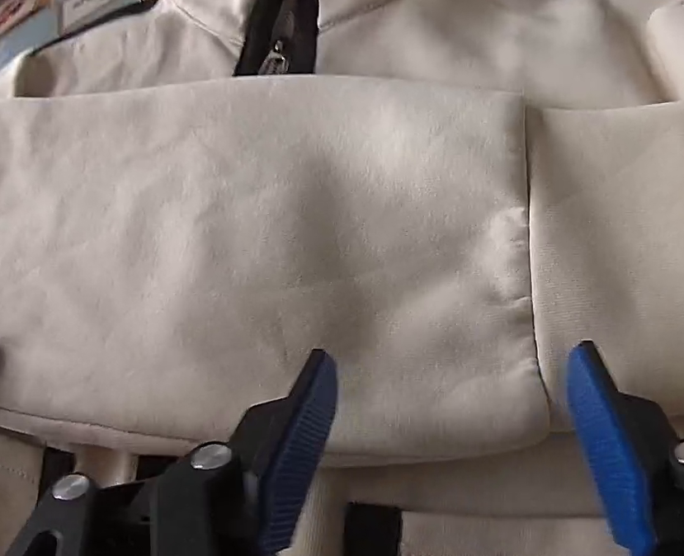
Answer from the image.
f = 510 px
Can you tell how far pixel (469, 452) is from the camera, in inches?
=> Close to 5.0 inches.
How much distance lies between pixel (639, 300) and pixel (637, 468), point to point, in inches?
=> Just about 3.1 inches.
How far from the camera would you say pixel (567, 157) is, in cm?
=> I'd say 15.0 centimeters.
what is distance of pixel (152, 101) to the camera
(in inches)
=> I'd say 8.6 inches.
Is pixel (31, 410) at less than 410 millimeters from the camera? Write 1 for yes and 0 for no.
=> 1
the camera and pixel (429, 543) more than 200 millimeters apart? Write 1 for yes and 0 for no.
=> 0
